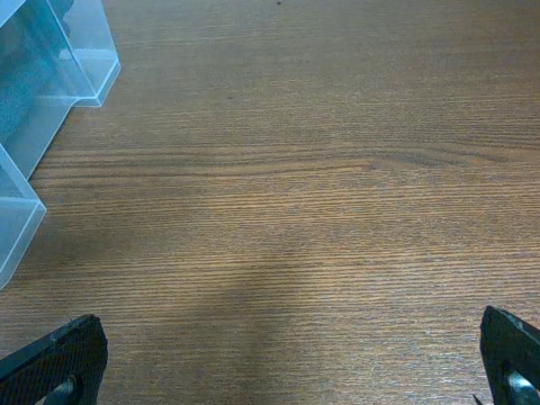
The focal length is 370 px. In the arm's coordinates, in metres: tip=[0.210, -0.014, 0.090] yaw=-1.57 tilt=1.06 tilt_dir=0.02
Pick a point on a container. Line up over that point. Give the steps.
Container: pixel (19, 60)
Spot straight below the gripper: (282, 395)
Offset right in the picture ≈ -0.182 m
Offset up in the picture ≈ 0.195 m
Picture right, in the arm's axes = (cos(yaw), sin(yaw)) = (cos(-1.57), sin(-1.57)) = (0.001, -1.000)
Picture up, in the arm's axes = (-sin(yaw), cos(yaw)) = (1.000, 0.001)
Move = offset right × picture right + offset up × picture up = -0.182 × (0.001, -1.000) + 0.195 × (1.000, 0.001) = (0.195, 0.182) m
Target = tip + move = (0.210, -0.014) + (0.195, 0.182) = (0.405, 0.168) m
Length of the move = √(0.195² + 0.182²) = 0.267 m
Lined up already (within 0.02 m)? 0.267 ≥ 0.02, so no
